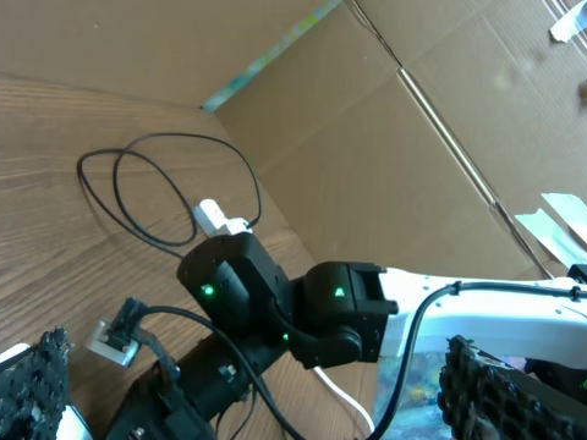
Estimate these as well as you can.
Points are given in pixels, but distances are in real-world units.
[request] Straight-line distance, the spot at <278, 111> to the spot at <251, 163>?
[reply] 0.155 meters
[request] What's the distance to the spot at <372, 389> from the camera position?
[reply] 0.912 meters
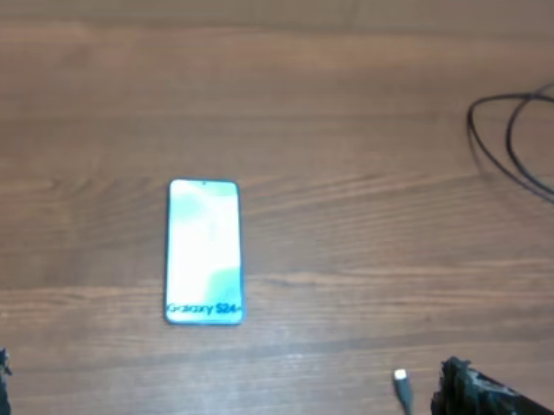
[request] Straight-line distance, the spot at <373, 355> to the spot at <91, 299>?
[reply] 0.275 meters
[request] What's the distance to the spot at <500, 84> from the camera position?
[reply] 0.696 meters
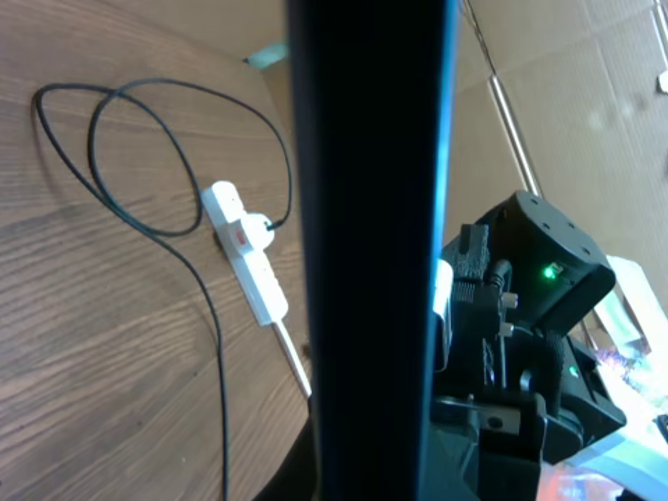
[request] Straight-line distance, the spot at <633, 71> to the spot at <120, 38>?
[reply] 0.859 meters
[request] What's the distance to the spot at <277, 252> from the camera position?
[reply] 0.764 meters
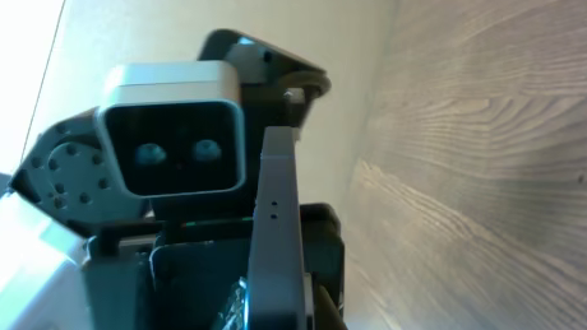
[request] Straight-line distance, the spot at <343, 219> to the spot at <152, 40>?
[reply] 0.521 meters
[request] What's the distance to the spot at <393, 182> from the camera position?
[reply] 0.606 meters
